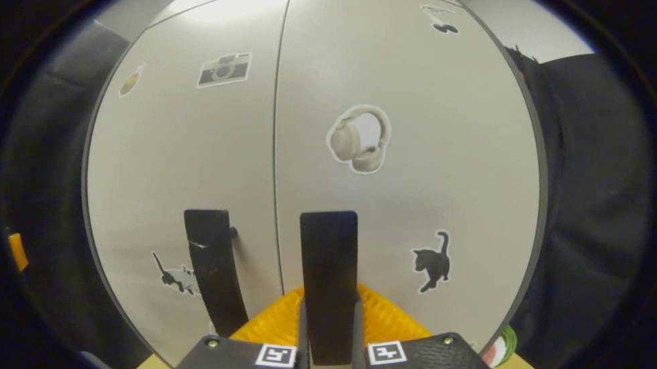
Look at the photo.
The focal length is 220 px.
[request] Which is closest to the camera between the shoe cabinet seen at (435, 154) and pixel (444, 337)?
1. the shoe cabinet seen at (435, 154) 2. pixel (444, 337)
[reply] 2. pixel (444, 337)
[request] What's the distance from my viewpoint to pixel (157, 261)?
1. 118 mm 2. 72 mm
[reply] 1. 118 mm
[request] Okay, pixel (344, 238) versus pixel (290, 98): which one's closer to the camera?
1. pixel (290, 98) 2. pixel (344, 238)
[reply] 2. pixel (344, 238)
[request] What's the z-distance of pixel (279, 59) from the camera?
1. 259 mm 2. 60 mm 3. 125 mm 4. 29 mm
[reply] 3. 125 mm
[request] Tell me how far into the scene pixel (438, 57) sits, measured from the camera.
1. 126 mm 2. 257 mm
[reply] 1. 126 mm
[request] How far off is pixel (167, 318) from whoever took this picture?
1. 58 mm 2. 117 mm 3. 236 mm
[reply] 2. 117 mm
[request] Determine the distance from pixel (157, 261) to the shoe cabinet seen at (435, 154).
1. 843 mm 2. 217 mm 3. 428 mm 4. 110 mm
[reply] 2. 217 mm
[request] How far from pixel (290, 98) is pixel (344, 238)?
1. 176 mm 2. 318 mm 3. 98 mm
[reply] 3. 98 mm
